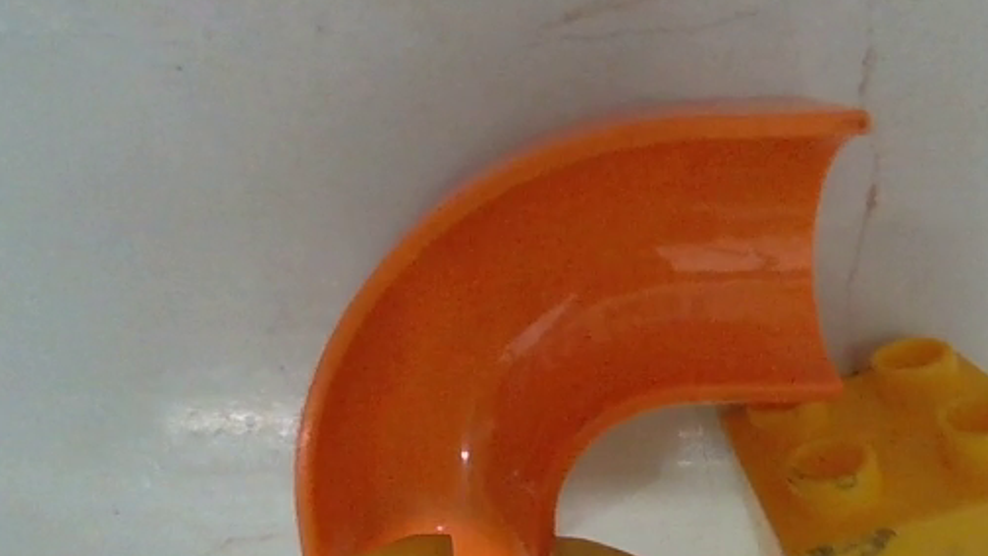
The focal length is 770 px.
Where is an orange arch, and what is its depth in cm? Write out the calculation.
Location: (617, 274)
Edges: (303, 542), (835, 152)
Apparent size = √((835 - 303)² + (542 - 152)²) = 660 px
Actual size ≈ 7.6 cm
Distance = focal length · actual size / apparent size = 770 · 7.6 / 660 = 8.9 cm
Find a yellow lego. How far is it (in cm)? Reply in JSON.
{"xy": [949, 525], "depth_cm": 7.4}
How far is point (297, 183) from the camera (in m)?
0.099
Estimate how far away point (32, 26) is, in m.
0.095
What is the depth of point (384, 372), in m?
0.092
